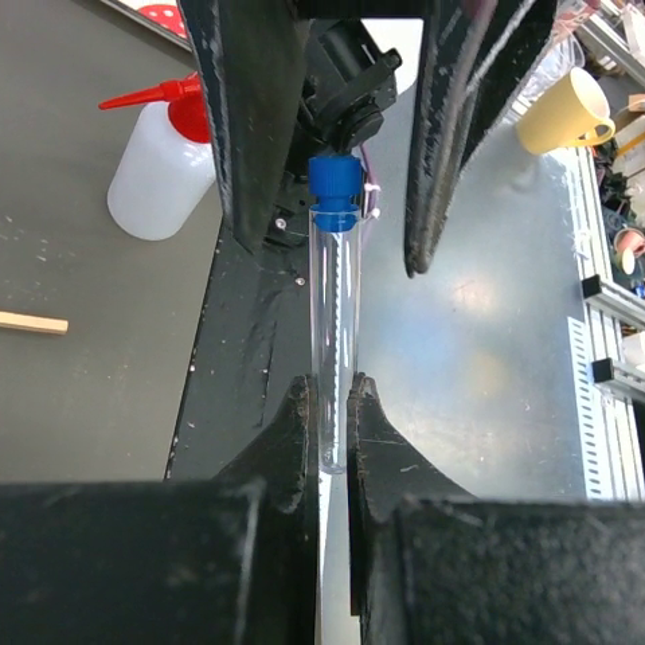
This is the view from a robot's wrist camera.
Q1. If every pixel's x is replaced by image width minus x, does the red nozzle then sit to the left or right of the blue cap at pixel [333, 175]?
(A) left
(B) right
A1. (B)

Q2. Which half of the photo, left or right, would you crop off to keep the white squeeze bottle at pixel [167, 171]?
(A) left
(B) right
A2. (B)

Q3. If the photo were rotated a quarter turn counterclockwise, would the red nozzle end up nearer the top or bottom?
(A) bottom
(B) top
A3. (A)

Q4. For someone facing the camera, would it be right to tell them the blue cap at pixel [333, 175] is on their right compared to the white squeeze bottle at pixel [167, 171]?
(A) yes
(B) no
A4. (B)

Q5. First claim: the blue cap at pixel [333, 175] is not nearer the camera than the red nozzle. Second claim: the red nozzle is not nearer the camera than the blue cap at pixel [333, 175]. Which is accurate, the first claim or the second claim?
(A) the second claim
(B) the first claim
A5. (A)

